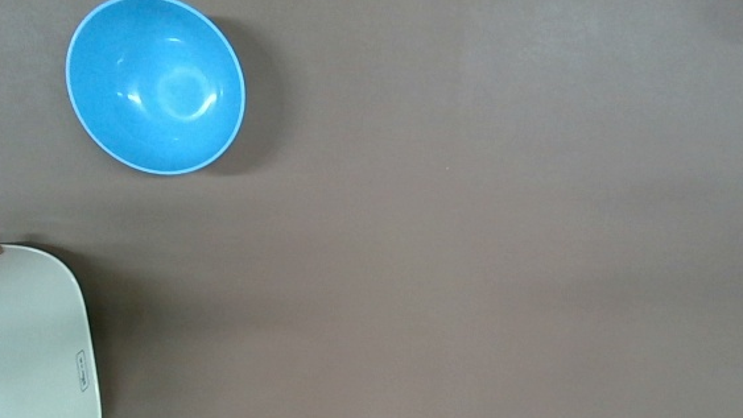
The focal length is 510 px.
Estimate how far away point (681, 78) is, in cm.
49.2
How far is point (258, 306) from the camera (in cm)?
52.2
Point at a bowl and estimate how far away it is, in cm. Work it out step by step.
Pixel: (156, 85)
Endpoints: (92, 136), (219, 30)
Span in pixels = sqrt((219 - 92)^2 + (136 - 30)^2) = 165 px
Physical span: about 13.5 cm
Depth = focal length * physical span / span in pixels = 510 * 13.5 / 165 = 41.7 cm
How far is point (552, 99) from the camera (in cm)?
48.6
